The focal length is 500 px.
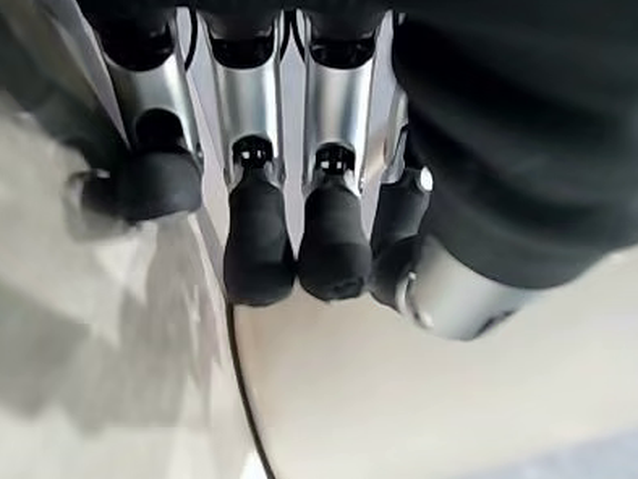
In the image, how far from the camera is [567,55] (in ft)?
0.162

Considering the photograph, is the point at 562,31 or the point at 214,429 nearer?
the point at 562,31

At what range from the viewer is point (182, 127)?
4.74 inches

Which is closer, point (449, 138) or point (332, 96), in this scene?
point (449, 138)

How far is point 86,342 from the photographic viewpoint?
8.1 centimetres

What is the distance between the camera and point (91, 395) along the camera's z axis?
7.8 cm

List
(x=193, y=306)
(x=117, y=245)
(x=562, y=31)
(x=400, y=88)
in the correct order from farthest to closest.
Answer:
(x=193, y=306) > (x=117, y=245) > (x=400, y=88) > (x=562, y=31)

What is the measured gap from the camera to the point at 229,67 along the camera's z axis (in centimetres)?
12.3

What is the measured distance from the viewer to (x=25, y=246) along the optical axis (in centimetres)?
7.1

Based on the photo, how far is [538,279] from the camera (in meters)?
0.078

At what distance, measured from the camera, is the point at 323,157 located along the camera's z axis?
0.140 meters

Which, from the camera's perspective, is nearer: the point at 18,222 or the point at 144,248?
the point at 18,222

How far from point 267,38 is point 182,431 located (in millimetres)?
92

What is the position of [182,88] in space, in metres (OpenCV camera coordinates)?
(-0.032, -0.036, 0.117)

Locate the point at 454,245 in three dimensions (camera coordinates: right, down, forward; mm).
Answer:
(21, 1, 81)

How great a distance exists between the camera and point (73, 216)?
0.088 metres

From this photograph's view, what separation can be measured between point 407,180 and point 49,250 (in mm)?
85

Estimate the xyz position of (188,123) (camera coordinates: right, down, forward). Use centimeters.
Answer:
(-3.2, -2.8, 12.2)

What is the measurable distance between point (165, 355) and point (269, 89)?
7.1 cm

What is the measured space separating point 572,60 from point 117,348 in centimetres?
8.2

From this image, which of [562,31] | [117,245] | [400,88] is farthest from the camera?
[117,245]
